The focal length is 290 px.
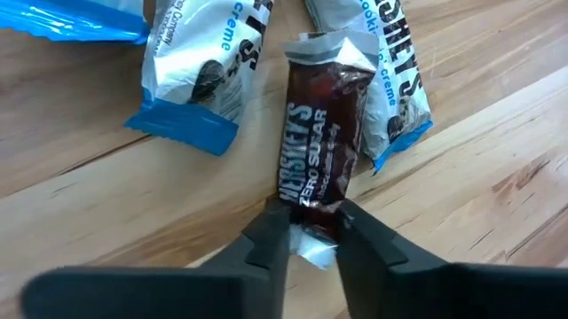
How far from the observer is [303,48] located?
0.08 metres

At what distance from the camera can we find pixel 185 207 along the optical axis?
9.3cm

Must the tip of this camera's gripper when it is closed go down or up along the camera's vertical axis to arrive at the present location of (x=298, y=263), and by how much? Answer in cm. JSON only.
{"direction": "down", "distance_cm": 2.2}

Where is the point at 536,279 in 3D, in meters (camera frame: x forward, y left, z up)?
(0.036, -0.031, -0.015)

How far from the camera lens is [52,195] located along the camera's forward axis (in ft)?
0.26

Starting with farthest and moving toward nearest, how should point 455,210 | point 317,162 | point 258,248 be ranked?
point 455,210, point 317,162, point 258,248

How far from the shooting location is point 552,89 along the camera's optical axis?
15.4 centimetres

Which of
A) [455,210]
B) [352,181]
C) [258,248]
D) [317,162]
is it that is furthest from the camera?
[455,210]

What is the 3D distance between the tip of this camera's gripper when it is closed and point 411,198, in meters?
0.05

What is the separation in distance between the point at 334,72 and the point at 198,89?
37mm

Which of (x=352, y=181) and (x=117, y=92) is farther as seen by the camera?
(x=352, y=181)

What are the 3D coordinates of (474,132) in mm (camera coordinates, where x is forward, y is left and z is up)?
(138, -91, 14)

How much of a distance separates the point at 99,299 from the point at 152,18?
71 millimetres

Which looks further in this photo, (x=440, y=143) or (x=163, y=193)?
(x=440, y=143)

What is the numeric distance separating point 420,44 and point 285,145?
7.3 centimetres

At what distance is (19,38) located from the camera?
0.07 m

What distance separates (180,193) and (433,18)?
0.390ft

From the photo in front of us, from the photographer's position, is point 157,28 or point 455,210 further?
point 455,210

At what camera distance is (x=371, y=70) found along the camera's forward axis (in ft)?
0.27

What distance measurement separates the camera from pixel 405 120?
10.2 centimetres

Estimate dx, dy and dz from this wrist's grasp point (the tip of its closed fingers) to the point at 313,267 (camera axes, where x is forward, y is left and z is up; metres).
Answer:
(0.008, -0.001, -0.024)

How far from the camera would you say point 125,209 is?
8.7 centimetres

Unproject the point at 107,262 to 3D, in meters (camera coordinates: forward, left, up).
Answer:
(0.088, 0.055, -0.031)

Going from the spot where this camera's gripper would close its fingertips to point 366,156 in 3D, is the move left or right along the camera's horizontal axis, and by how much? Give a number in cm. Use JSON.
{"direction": "right", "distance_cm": 2.3}

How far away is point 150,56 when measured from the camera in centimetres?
6.7

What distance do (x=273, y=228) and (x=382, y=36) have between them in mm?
68
